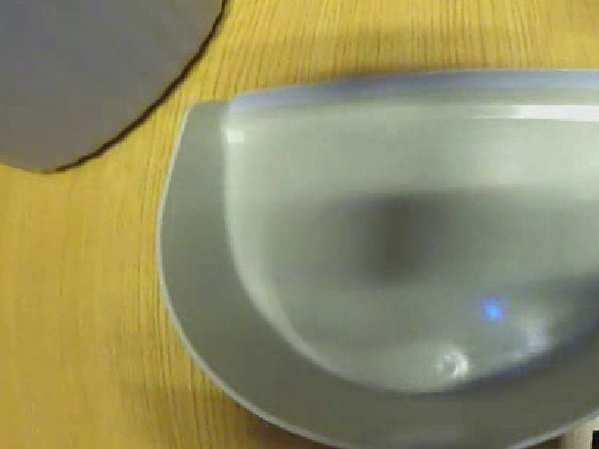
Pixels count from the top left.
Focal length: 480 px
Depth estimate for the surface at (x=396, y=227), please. 15.7 centimeters.
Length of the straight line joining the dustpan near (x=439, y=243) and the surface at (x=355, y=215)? Close to 3.2 centimeters.
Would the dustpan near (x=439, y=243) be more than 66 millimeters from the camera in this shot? Yes.
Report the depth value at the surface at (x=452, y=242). 15.0 centimeters or so.
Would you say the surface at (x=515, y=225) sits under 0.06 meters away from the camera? No.
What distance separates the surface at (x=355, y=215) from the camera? The depth is 16.3 centimeters.
